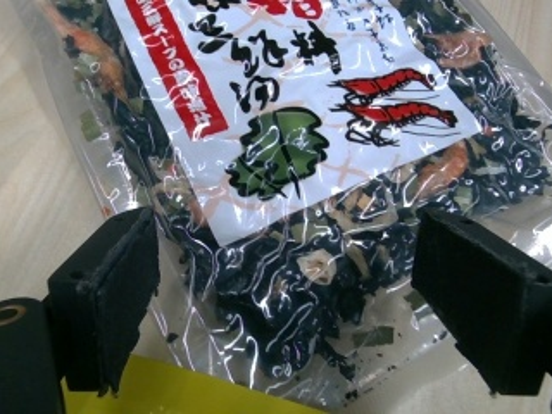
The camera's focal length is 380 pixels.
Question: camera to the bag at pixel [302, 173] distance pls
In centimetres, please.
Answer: 11.7 cm

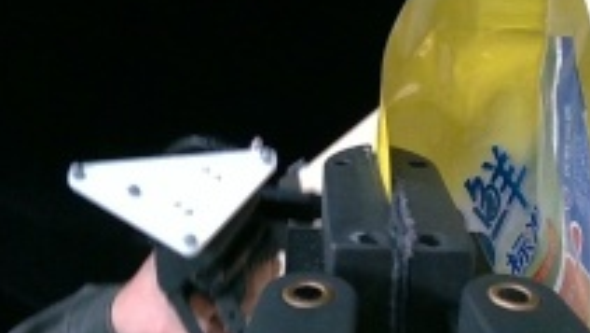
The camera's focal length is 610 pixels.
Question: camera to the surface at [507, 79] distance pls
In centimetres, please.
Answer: 13.8 cm

